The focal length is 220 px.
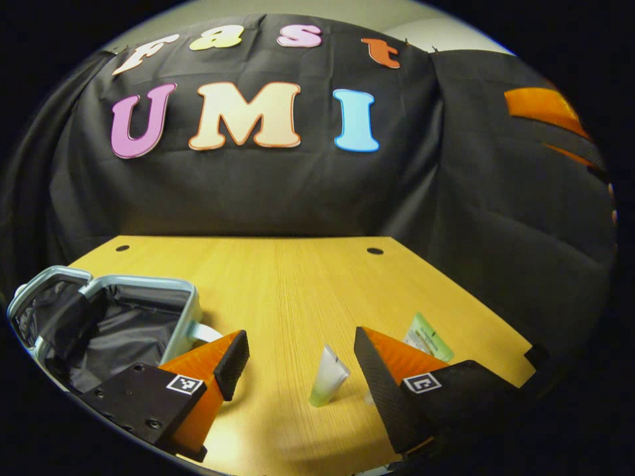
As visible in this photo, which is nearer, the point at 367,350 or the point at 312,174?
the point at 367,350

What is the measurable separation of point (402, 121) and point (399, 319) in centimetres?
70.5

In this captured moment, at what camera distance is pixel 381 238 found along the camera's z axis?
0.764 m

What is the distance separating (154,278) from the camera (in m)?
0.252

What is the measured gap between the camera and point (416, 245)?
808 mm

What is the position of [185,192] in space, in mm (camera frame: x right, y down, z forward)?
(-423, -173, 574)

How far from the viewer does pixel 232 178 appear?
59.0 cm

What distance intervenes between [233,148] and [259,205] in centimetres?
22.7

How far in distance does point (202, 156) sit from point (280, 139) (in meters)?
0.247

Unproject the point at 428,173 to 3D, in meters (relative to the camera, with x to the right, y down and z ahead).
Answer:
(0.431, -0.281, 0.703)

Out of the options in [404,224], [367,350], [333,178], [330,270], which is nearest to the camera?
[367,350]

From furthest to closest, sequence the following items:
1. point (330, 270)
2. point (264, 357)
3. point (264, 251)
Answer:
point (264, 251)
point (330, 270)
point (264, 357)

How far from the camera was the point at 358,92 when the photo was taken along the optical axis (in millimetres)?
547

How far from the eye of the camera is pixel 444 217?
0.710 m

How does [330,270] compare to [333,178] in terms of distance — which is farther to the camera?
[333,178]

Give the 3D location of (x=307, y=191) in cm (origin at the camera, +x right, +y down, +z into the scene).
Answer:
(-3.1, -16.9, 65.9)

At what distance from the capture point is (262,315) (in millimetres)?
321

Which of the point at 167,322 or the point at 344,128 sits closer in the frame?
the point at 167,322

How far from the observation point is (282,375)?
0.684 ft

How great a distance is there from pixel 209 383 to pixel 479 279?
888mm

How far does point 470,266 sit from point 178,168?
1.090m

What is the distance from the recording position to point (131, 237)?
575 millimetres

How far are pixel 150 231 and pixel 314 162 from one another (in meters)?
0.654
